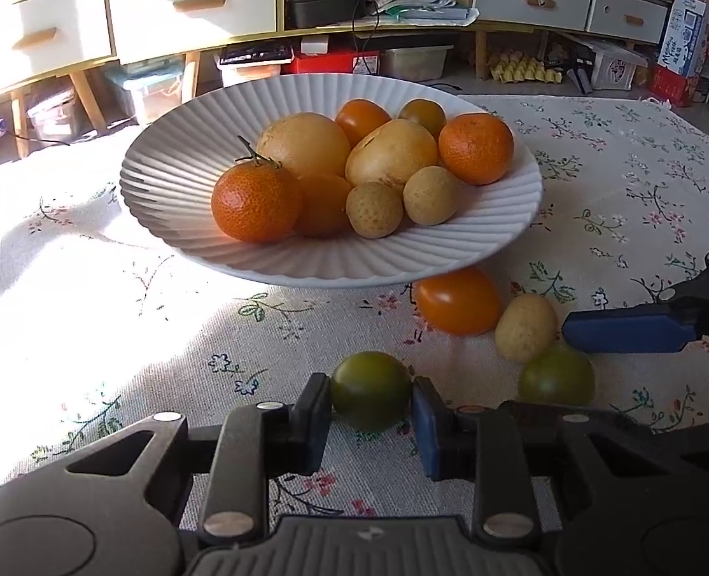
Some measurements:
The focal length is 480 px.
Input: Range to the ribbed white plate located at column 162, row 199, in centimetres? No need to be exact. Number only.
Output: 20
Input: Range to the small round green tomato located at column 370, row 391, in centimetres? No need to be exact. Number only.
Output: 14
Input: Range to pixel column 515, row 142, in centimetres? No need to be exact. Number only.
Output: 24
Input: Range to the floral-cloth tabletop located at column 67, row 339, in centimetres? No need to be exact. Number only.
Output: 17
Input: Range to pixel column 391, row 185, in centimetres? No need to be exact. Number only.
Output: 21
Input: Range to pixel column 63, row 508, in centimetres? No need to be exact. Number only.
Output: 6
